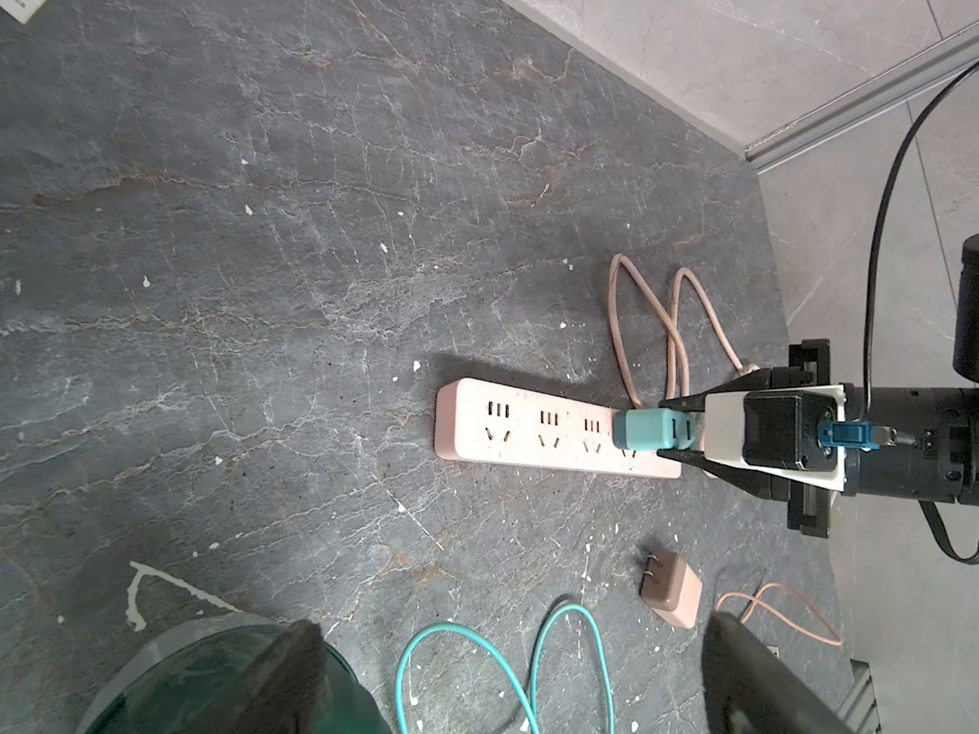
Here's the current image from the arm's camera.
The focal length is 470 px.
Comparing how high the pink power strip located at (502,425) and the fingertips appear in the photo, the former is higher.
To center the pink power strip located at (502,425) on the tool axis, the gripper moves 1cm to the left and 6cm down.
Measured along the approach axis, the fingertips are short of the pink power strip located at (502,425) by 18cm.
